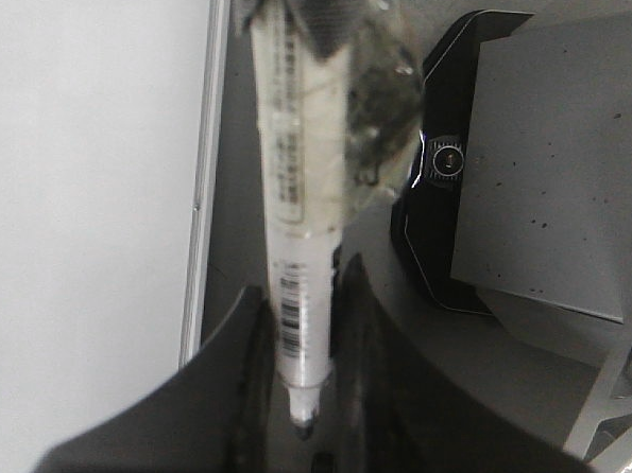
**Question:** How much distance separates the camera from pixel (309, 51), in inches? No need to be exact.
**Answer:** Pixel (309, 51) sits about 3 inches away.

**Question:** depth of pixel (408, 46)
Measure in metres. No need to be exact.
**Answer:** Pixel (408, 46) sits about 0.09 metres away.

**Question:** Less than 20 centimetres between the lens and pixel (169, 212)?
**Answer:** No

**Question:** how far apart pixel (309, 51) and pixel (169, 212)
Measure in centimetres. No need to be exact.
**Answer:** Straight line: 30 centimetres.

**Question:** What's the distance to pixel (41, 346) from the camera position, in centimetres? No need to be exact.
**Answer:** That's 31 centimetres.

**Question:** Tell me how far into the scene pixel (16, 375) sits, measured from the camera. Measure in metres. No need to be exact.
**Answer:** Somewhere near 0.30 metres.

